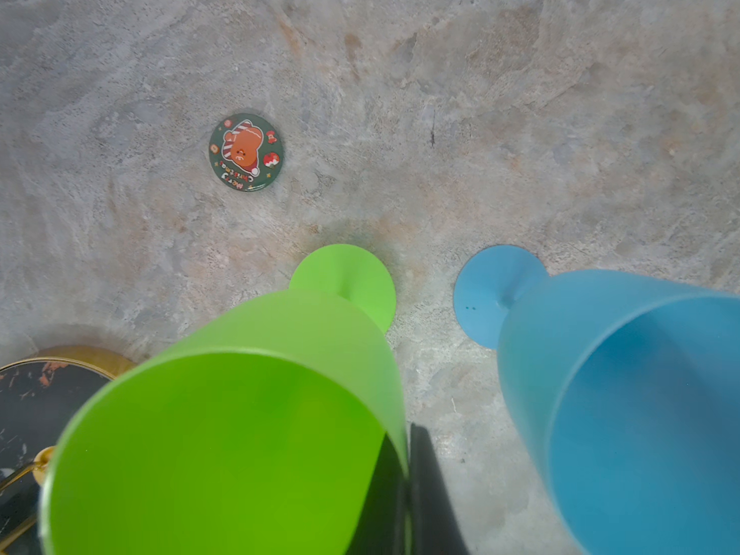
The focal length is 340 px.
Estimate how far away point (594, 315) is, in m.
0.10
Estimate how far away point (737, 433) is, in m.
0.12
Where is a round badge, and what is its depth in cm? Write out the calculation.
Pixel: (245, 150)
Endpoints: (210, 141), (281, 163)
Size in pixels = √((281 − 210)² + (163 − 141)²) = 74 px
Actual size ≈ 4.9 cm
Depth = focal length × actual size ÷ size in pixels = 340 × 4.9 ÷ 74 = 22.5 cm
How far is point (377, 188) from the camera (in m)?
0.25
